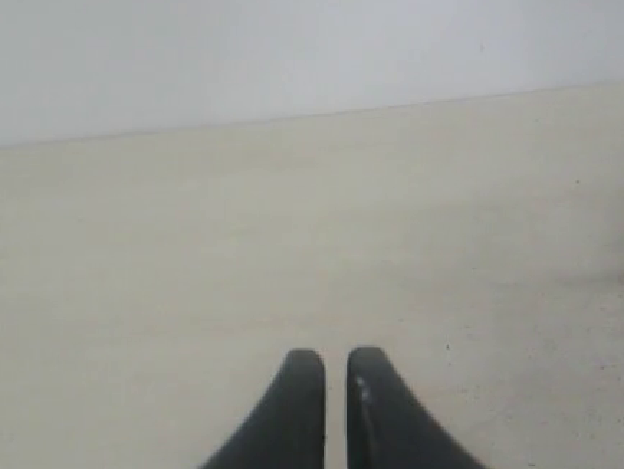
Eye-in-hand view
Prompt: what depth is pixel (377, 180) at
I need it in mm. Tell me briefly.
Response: The depth is 560 millimetres.

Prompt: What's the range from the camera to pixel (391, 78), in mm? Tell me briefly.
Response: 679 millimetres, roughly.

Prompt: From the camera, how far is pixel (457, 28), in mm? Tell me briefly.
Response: About 650 millimetres from the camera.

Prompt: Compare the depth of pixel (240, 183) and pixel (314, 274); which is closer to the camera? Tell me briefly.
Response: Pixel (314, 274), by the look of it.

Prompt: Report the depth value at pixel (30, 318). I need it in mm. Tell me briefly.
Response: 455 millimetres, roughly.

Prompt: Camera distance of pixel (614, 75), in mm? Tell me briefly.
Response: It's about 669 millimetres away.

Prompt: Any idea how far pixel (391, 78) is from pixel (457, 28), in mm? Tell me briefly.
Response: It comes to 76 millimetres.

